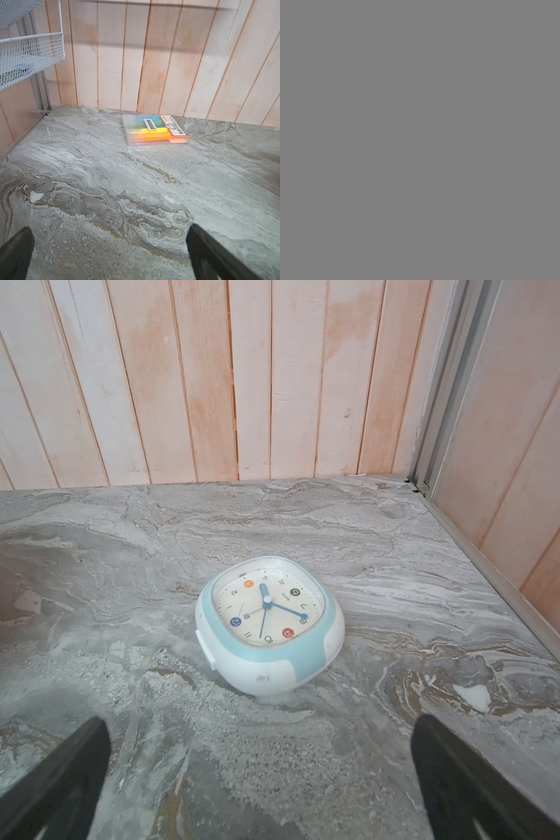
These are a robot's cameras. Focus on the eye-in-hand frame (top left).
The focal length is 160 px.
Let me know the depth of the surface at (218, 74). ~44.6 centimetres
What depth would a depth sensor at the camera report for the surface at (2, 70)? ~19.3 centimetres
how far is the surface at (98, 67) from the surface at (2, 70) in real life ~25.9 centimetres
